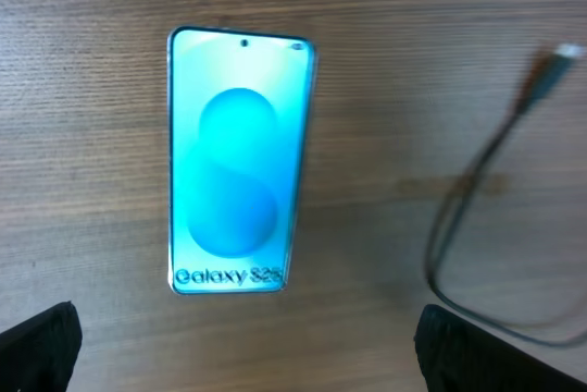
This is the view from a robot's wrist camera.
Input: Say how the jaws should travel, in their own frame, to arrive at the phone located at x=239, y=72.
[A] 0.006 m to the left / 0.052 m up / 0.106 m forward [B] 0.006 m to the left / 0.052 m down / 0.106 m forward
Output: A
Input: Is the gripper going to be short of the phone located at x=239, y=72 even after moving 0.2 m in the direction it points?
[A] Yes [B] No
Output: B
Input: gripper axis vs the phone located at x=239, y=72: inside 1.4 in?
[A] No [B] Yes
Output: A
